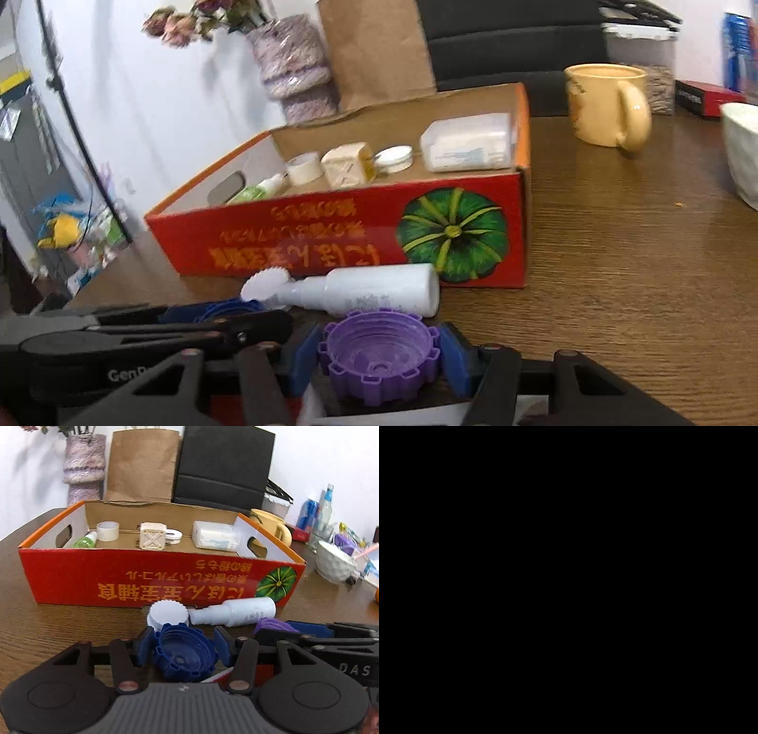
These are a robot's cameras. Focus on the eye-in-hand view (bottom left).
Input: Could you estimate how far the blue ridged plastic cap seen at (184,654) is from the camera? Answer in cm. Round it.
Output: 14
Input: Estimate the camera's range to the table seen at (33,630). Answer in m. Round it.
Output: 0.14
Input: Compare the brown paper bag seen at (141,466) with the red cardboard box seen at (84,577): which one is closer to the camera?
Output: red cardboard box
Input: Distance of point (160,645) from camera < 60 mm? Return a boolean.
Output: False
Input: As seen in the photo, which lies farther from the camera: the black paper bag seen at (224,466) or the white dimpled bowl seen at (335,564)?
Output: black paper bag
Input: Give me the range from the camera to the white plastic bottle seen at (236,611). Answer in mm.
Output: 185
